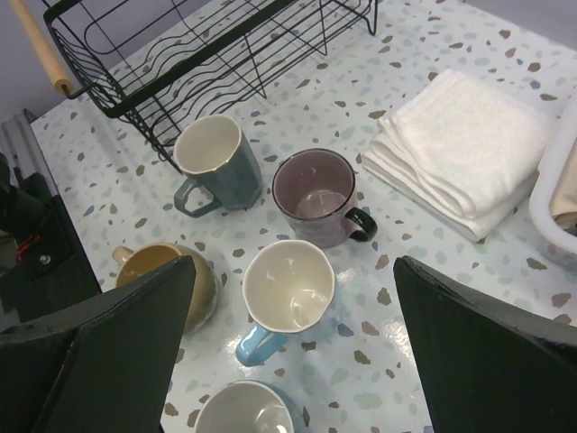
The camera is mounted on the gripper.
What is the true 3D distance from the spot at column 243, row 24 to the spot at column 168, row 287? 39.2 cm
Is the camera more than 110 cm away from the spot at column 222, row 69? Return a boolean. False
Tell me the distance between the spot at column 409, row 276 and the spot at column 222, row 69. 59.4 cm
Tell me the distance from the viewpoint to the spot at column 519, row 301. 35.8 cm
